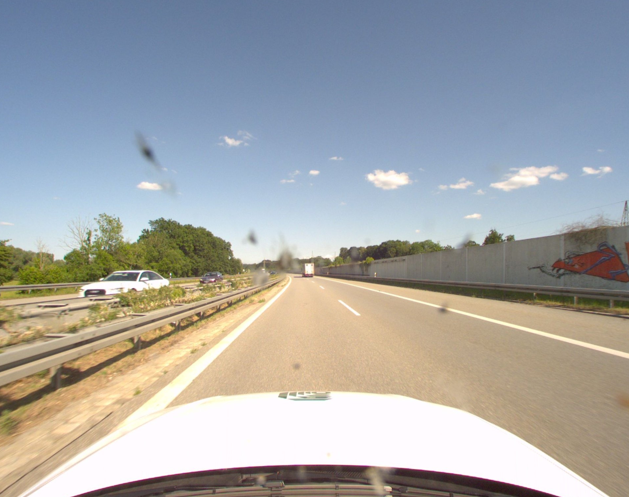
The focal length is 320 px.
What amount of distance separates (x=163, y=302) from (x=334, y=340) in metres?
4.20

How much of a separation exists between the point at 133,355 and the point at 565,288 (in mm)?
14303

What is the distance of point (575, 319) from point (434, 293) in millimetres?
10577

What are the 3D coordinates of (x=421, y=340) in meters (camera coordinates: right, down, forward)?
(2.29, 1.97, 6.90)

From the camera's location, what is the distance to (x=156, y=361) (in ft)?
17.8

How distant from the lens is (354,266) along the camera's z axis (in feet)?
206

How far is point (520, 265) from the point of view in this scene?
17799 millimetres

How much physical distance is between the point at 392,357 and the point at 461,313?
6267mm

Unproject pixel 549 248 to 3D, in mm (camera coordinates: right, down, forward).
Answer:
(11191, 27, 15930)

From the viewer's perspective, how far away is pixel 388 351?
5.92m

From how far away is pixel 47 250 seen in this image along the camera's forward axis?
44.5m

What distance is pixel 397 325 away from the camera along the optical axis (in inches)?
348

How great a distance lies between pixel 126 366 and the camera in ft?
16.2

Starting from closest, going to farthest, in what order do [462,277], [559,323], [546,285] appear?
[559,323]
[546,285]
[462,277]

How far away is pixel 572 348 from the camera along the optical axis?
6093 mm

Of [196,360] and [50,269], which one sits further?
[50,269]

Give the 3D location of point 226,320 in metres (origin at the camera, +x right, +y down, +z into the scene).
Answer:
(-2.95, 2.36, 10.33)

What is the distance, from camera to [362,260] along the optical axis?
54.9m

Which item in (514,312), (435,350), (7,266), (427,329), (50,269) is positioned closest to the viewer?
(435,350)

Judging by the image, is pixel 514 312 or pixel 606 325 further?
pixel 514 312

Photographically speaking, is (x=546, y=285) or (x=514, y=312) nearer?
(x=514, y=312)

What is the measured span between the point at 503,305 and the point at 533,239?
599 centimetres

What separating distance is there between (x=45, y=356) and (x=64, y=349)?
32 cm
